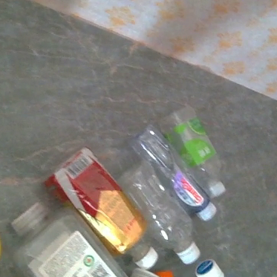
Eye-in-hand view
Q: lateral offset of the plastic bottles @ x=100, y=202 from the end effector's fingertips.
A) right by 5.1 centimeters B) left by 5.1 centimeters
B)
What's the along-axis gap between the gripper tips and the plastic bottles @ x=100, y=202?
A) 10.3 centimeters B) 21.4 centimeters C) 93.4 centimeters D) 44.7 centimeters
B)
